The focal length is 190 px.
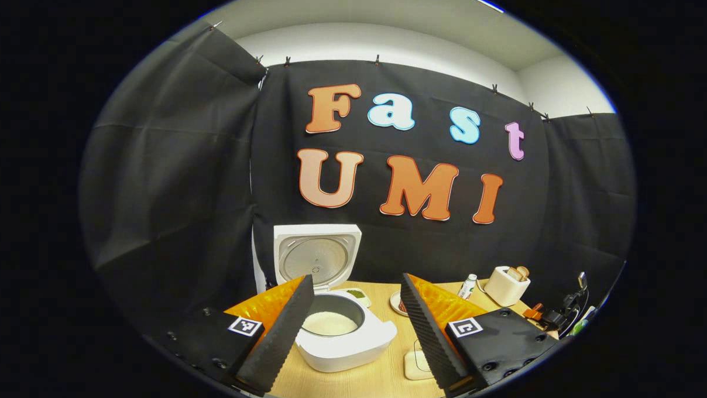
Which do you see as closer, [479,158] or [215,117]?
[215,117]

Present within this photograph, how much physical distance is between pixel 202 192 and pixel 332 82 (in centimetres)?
87.6

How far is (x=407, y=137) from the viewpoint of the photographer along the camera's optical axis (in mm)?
835

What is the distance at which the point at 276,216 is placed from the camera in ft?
3.15

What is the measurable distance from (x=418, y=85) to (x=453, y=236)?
946 mm

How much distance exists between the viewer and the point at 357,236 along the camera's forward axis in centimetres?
50.8

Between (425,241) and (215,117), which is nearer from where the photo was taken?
(215,117)

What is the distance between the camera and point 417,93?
79.9 centimetres

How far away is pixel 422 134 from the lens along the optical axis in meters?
0.83

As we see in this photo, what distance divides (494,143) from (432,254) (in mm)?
798

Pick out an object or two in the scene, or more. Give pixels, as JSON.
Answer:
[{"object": "pale square dish", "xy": [415, 364]}, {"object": "white rice cooker", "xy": [345, 349]}]

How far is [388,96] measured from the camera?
81.6cm

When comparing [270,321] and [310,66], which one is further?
[310,66]

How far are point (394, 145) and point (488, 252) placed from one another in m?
0.90

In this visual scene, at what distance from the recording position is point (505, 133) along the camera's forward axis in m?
0.77

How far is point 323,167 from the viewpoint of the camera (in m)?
0.89

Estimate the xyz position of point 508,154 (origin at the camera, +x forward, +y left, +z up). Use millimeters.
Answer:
(784, -898, 302)

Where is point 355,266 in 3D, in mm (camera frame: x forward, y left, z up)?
(938, -9, -409)
